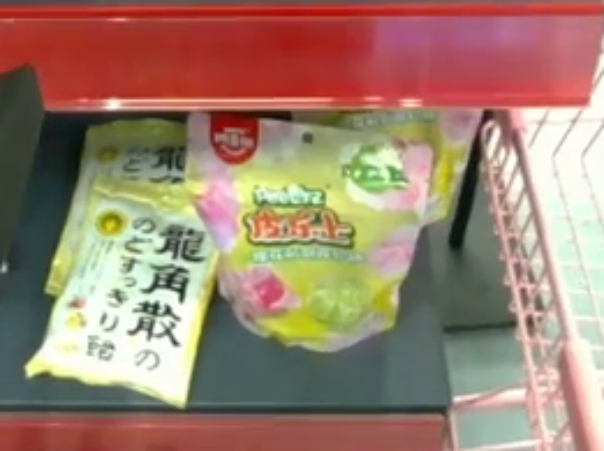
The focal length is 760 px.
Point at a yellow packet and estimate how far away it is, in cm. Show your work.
Location: (126, 322)
Edges: (106, 385), (145, 202)
Span in pixels = √((145 − 106)² + (385 − 202)²) = 187 px
Physical span ≈ 15.8 cm
Distance = focal length × physical span / span in pixels = 760 × 15.8 / 187 = 64.2 cm
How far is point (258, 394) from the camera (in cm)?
59.5
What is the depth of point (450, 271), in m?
1.17
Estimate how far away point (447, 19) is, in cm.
26.9
